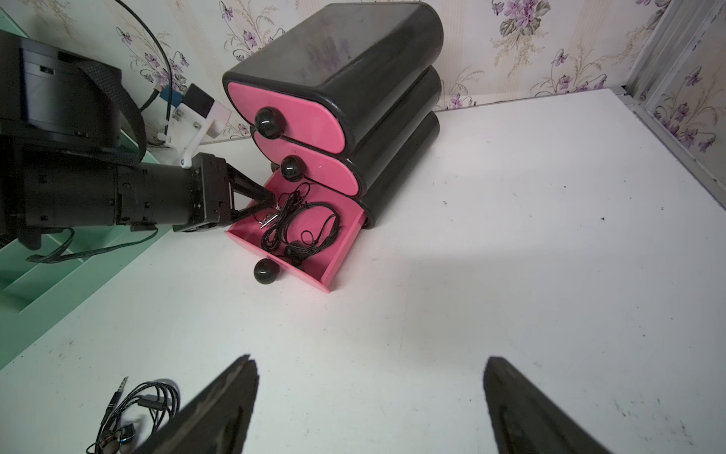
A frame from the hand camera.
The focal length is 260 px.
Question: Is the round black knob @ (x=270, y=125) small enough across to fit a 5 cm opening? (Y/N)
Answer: Y

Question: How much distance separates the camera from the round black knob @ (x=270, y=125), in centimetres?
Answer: 25.8 cm

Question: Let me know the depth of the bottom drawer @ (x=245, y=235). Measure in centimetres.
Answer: 37.1 cm

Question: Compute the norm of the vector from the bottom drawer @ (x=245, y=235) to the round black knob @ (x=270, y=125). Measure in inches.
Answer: 6.9 in

